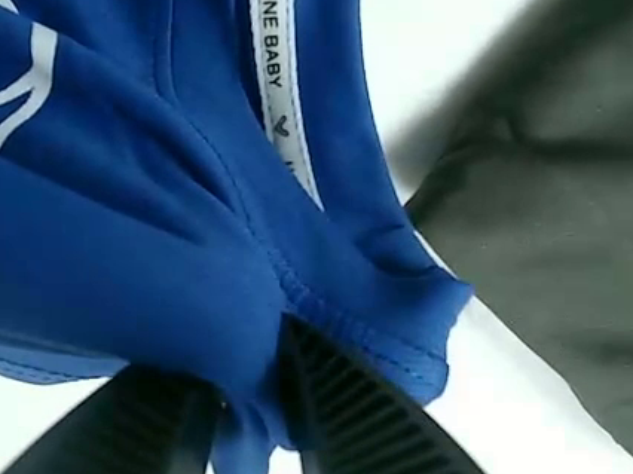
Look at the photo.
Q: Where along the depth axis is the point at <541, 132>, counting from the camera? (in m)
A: 0.177 m
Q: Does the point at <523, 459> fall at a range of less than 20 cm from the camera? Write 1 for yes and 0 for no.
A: 0
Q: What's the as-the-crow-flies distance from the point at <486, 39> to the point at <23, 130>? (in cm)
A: 12.4 cm
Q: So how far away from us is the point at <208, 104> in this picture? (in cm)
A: 15.8 cm
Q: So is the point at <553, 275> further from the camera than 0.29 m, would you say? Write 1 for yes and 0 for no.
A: 0
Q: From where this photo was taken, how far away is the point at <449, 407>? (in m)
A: 0.227 m
